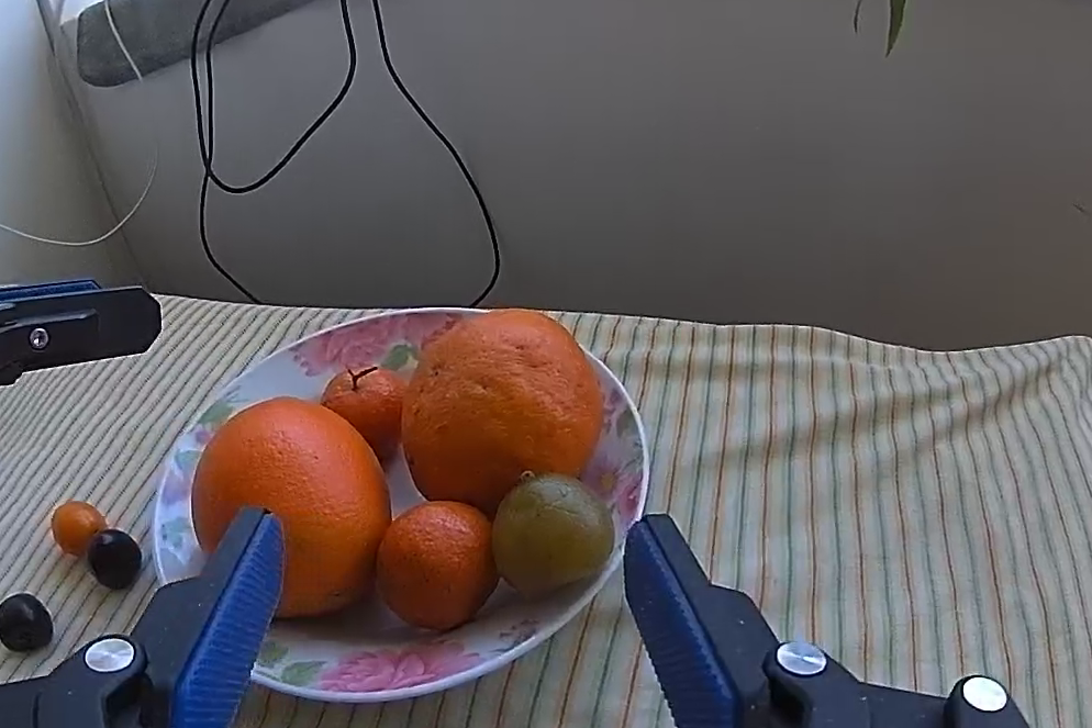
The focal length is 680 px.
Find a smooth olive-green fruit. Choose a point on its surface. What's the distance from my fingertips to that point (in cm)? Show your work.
Where the fingertips would meet: pixel (452, 538), depth ≈ 12.9 cm
Smooth olive-green fruit: pixel (550, 527), depth ≈ 17.1 cm
Ahead = object depth − fingertip depth = 17.1 − 12.9 = 4.2 cm
Right of the fingertips ≈ 2.6 cm
Down from the fingertips ≈ 0.9 cm
Distance = √(ahead² + right² + down²) = √(4.2² + 2.6² + 0.9²) = 5.0 cm
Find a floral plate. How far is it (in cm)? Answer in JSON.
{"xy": [355, 656], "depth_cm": 18.4}
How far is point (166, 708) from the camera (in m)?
0.067
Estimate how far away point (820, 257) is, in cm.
44.5
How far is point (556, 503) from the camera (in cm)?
17.4
